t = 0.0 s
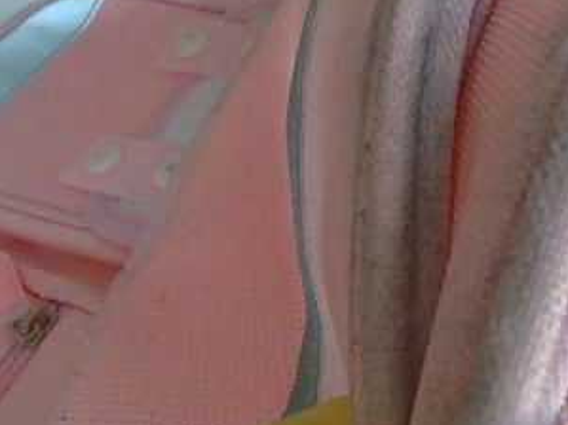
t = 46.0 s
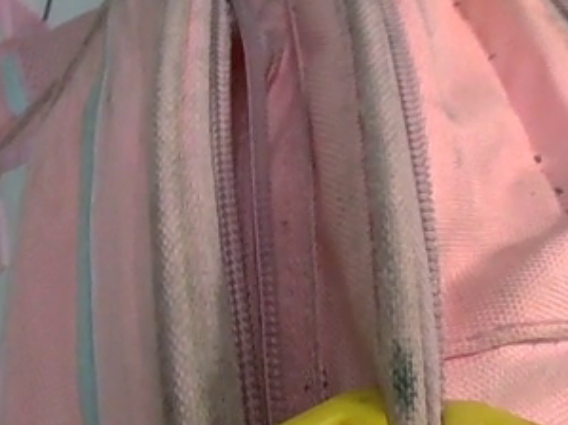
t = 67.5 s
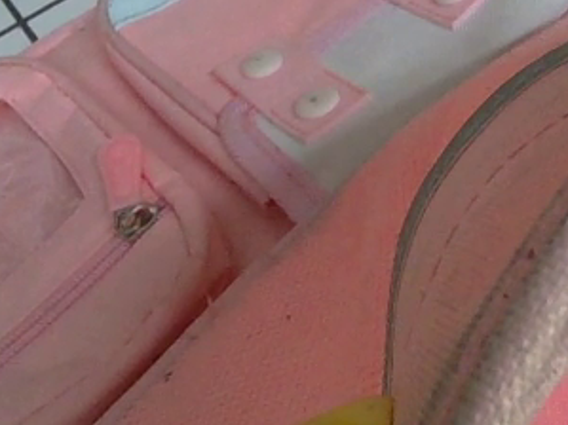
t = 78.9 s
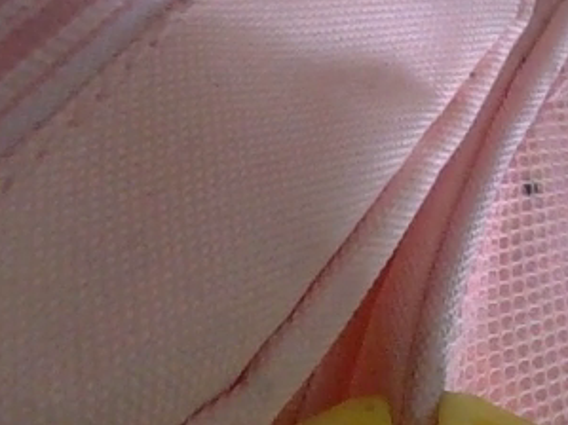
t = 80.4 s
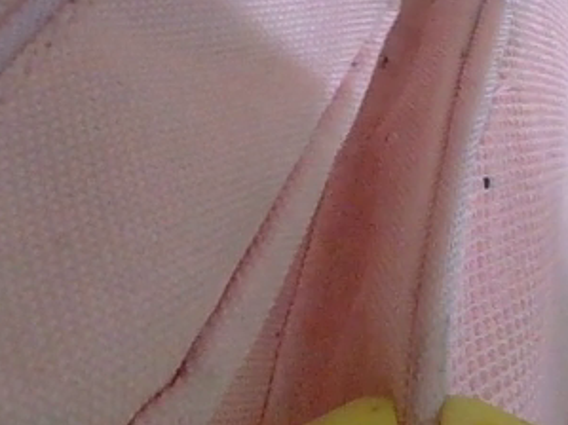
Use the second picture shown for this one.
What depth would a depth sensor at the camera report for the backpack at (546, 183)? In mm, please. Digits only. 149
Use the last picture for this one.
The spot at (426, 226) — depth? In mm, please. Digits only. 103
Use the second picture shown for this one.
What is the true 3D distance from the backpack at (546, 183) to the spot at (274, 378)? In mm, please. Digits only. 72
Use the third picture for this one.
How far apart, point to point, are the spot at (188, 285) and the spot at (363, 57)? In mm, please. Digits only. 89
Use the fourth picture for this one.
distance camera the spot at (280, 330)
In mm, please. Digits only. 85
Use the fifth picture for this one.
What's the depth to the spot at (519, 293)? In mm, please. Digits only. 112
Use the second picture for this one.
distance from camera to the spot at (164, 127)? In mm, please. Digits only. 126
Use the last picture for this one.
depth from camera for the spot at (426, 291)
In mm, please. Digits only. 98
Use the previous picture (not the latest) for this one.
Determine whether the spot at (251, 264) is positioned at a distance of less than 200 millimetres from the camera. Yes.
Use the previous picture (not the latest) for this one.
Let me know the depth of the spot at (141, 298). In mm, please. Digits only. 76
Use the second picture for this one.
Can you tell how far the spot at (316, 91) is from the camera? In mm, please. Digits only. 117
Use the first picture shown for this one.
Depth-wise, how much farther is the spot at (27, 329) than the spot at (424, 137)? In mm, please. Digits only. 233
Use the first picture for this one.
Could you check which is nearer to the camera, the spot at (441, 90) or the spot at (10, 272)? spot at (441, 90)
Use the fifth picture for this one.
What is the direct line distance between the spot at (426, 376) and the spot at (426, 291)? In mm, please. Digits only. 12
